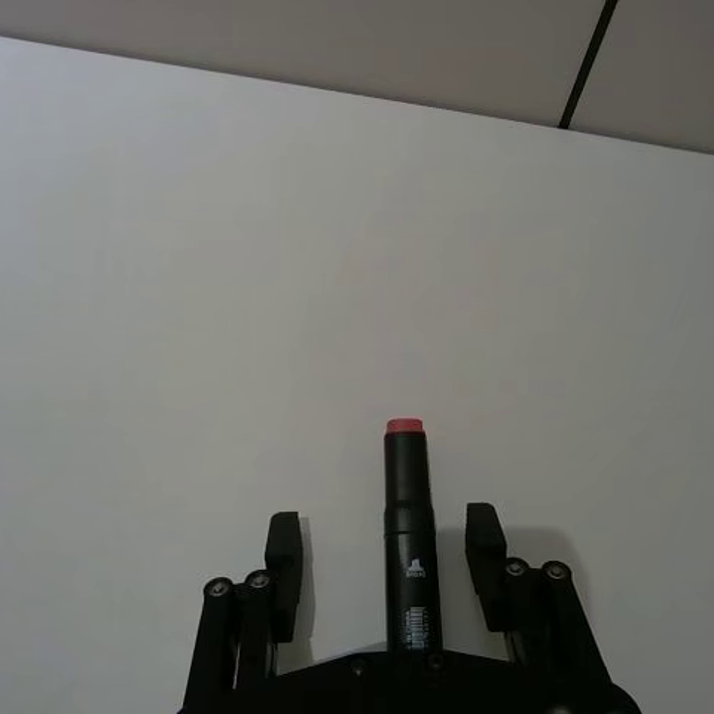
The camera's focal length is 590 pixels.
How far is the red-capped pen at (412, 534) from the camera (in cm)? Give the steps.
Actual size ≈ 1.4 cm
Opposite edges: (383, 536), (434, 534)
Size in the image = √((434 - 383)² + (536 - 534)²) = 51 px
Depth = focal length × actual size / size in the image = 590 × 1.4 / 51 = 16.2 cm
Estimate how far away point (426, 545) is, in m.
0.16
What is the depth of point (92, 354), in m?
0.22
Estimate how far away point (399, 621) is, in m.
0.15
